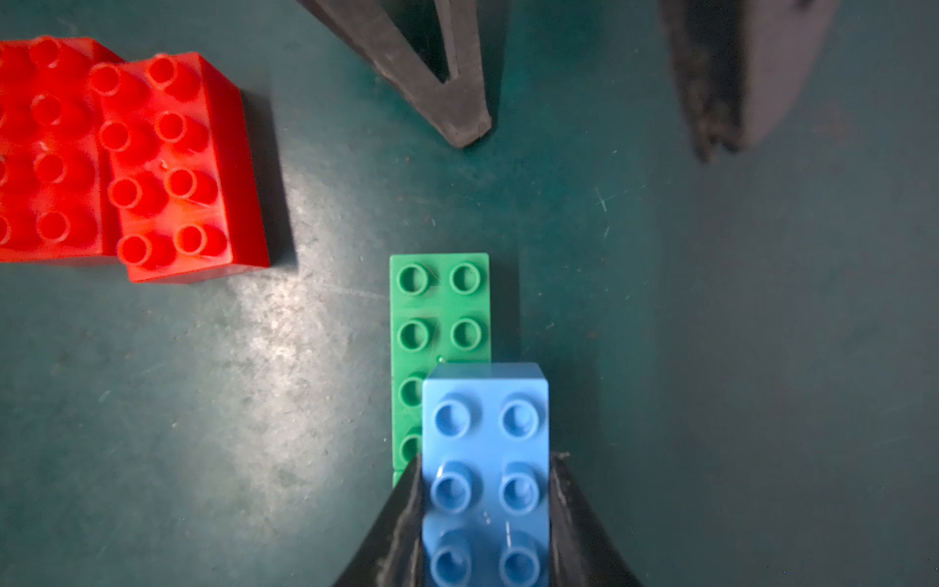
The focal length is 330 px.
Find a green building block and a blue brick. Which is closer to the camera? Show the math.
Green building block: pixel (441, 327), depth ≈ 10.5 cm
Blue brick: pixel (487, 529), depth ≈ 7.6 cm
Compare the depths: 7.6 < 10.5
Answer: blue brick
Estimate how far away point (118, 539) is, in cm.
12.2
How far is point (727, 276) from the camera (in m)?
0.135
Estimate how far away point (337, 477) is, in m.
0.126
